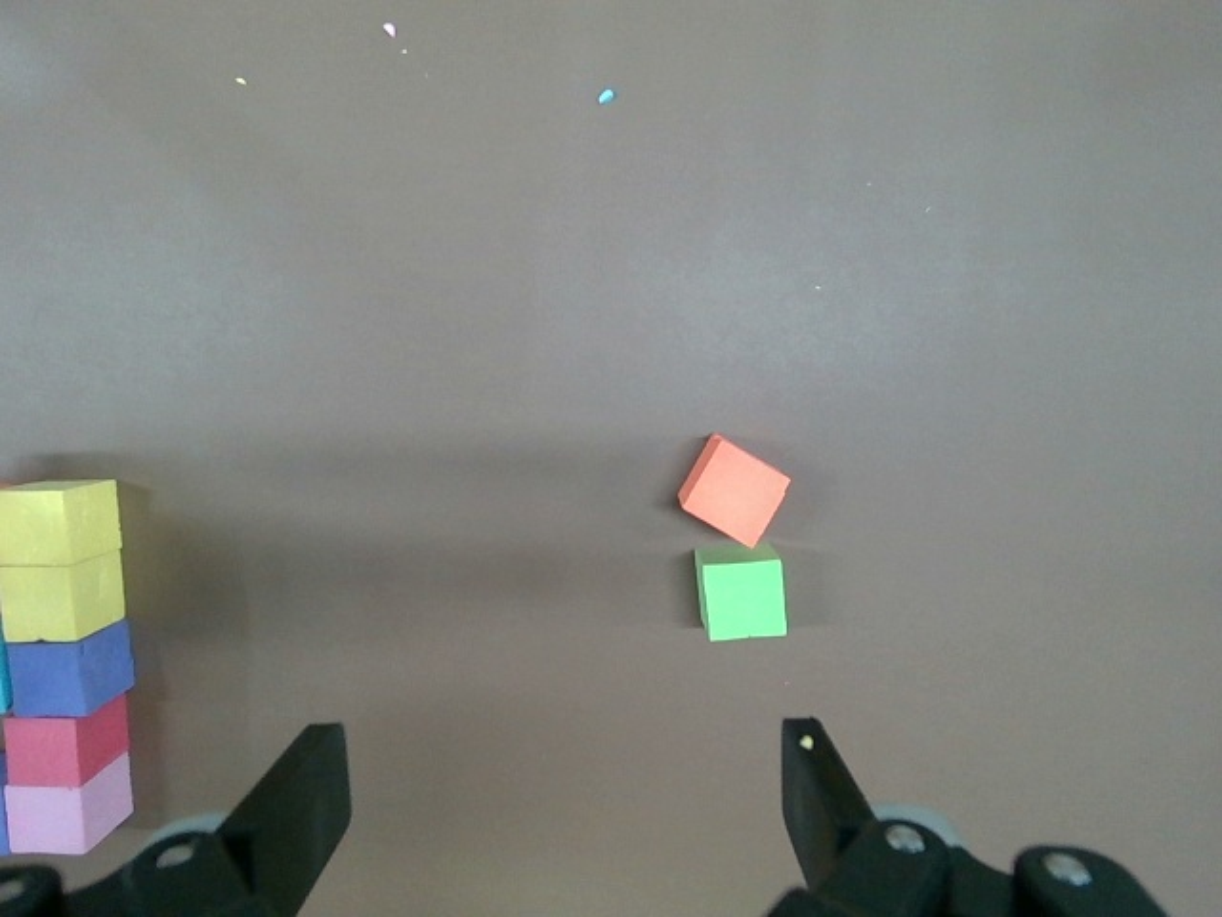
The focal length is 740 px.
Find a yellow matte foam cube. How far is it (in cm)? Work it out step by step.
Position in the image: (48, 602)
Edges: (58, 568), (67, 640)
Span in pixels = √((67 - 58)² + (640 - 568)²) = 73 px
True span ≈ 5.8 cm
Distance from the camera = focal length · true span / span in pixels = 740 · 5.8 / 73 = 58.8 cm
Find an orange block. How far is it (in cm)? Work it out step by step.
Position in the image: (732, 491)
Edges: (694, 468), (773, 514)
Span in pixels = √((773 - 694)² + (514 - 468)²) = 91 px
True span ≈ 6.7 cm
Distance from the camera = focal length · true span / span in pixels = 740 · 6.7 / 91 = 54.5 cm
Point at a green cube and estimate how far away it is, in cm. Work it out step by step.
Position in the image: (739, 581)
Edges: (700, 595), (784, 587)
Span in pixels = √((784 - 700)² + (595 - 587)²) = 84 px
True span ≈ 6.2 cm
Distance from the camera = focal length · true span / span in pixels = 740 · 6.2 / 84 = 54.6 cm
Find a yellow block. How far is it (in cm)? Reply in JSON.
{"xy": [58, 524], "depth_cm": 56.2}
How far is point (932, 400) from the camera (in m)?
0.585
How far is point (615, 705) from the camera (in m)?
0.629
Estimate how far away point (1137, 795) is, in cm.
61.8
